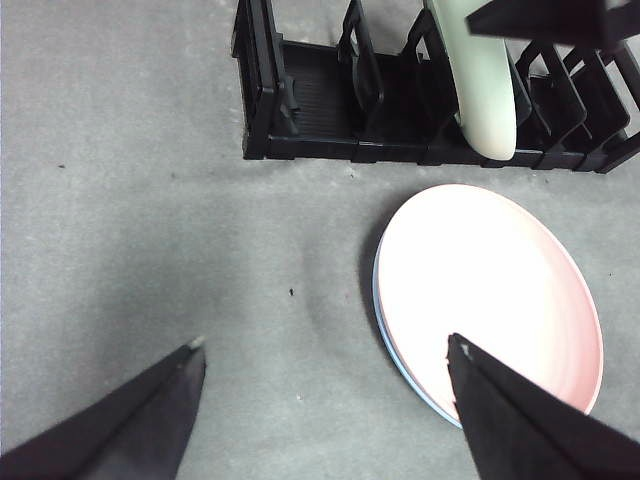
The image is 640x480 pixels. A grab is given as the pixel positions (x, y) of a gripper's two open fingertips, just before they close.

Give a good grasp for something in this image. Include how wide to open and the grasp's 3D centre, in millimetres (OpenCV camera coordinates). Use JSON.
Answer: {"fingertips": [[360, 358], [401, 332]], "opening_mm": 39, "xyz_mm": [38, 74, 322]}

